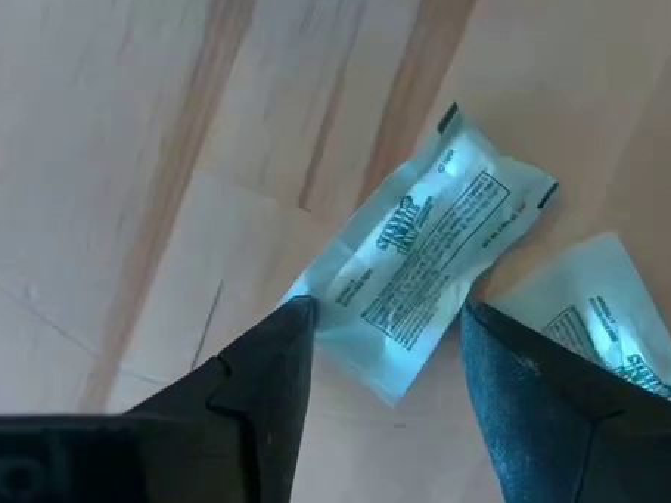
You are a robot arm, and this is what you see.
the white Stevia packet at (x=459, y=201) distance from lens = 10.5 centimeters
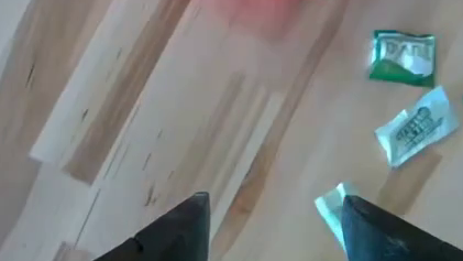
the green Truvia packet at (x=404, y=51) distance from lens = 25.3 centimeters
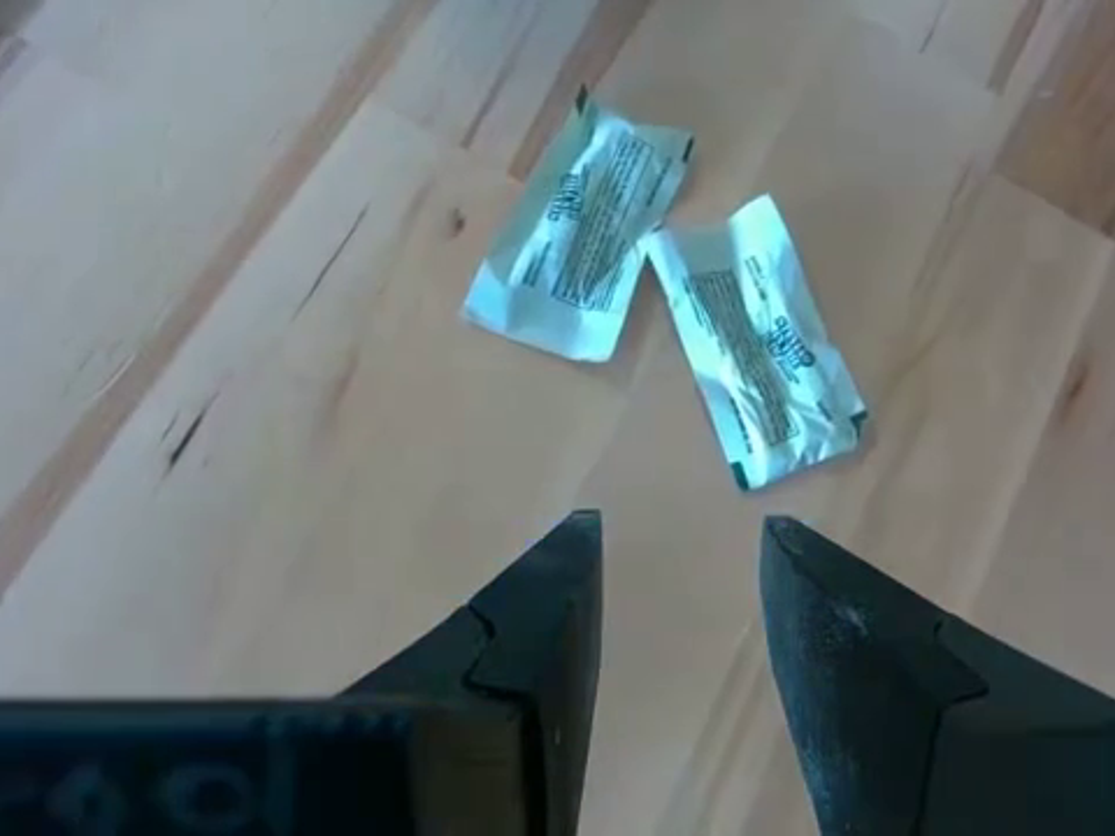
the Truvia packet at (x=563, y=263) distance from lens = 17.3 centimeters
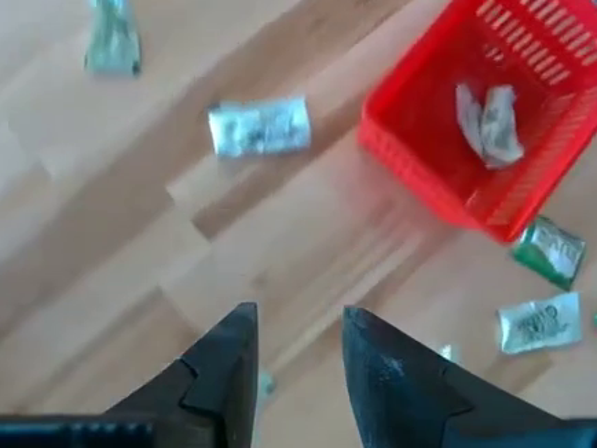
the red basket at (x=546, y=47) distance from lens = 29.0 centimeters
